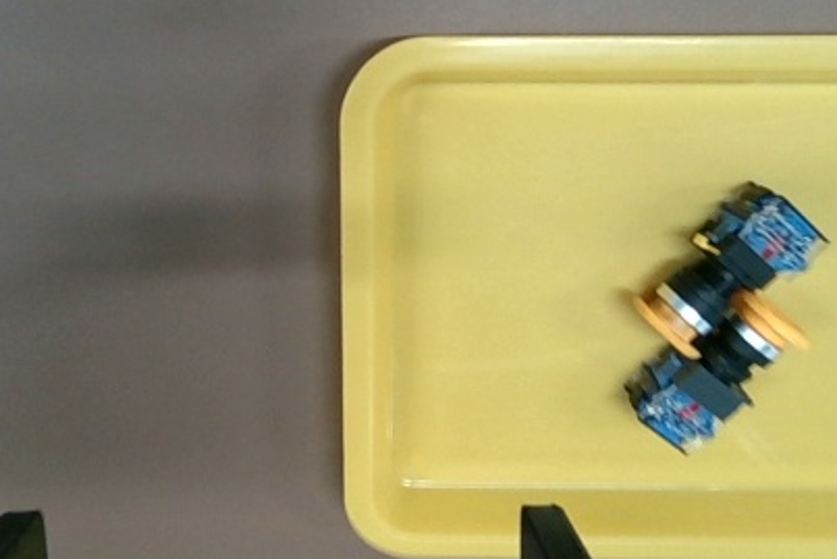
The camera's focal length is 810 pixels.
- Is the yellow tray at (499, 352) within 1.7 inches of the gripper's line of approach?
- no
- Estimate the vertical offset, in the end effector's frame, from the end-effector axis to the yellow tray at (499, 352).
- 1.2 inches down
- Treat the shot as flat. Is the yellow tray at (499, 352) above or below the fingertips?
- above
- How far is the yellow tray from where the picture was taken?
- about 15.9 inches
